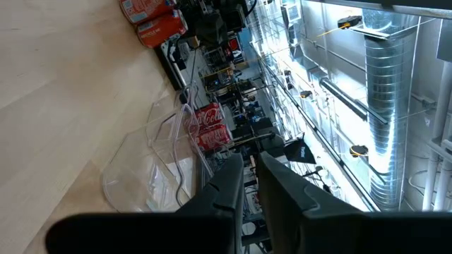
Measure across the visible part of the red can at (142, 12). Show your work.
Real size ≈ 10.9 cm
Endpoints: (123, 12), (171, 12)
Size in the image = 171 - 123 = 48 px
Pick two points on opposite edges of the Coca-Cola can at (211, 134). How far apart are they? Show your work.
Real size ≈ 7.0 cm
Endpoints: (209, 126), (216, 147)
Size in the image = √((216 - 209)² + (147 - 126)²) = 22 px
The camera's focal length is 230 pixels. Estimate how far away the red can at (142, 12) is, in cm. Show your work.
Depth = focal length × real size / size in the image = 230 × 10.9 / 48 = 52.2 cm
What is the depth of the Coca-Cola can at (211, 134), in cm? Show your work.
Depth = focal length × real size / size in the image = 230 × 7.0 / 22 = 73.2 cm
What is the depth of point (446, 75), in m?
2.115
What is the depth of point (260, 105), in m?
4.839
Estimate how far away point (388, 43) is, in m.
2.488
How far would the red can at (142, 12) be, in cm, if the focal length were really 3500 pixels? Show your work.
Depth = focal length × real size / size in the image = 3500 × 10.9 / 48 = 794.8 cm
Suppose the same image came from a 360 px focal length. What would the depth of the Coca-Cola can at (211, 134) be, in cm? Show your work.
Depth = focal length × real size / size in the image = 360 × 7.0 / 22 = 114.5 cm
